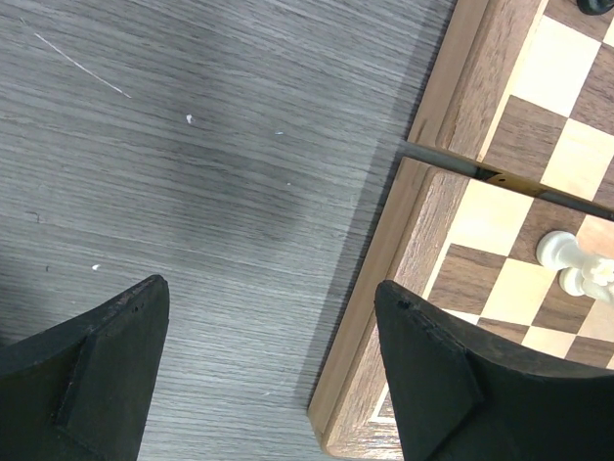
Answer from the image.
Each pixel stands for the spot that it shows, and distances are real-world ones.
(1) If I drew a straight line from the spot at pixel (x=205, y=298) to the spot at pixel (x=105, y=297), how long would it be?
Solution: About 43 millimeters apart.
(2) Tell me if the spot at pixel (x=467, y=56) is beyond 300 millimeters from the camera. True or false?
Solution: false
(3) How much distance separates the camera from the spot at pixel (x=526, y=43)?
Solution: About 164 millimeters from the camera.
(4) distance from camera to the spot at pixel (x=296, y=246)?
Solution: Looks like 192 millimeters.
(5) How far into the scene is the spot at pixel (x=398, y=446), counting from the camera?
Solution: It's about 210 millimeters away.
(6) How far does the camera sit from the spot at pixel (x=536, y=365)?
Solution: 72 millimeters or so.
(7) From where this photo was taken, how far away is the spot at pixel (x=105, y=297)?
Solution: Close to 175 millimeters.
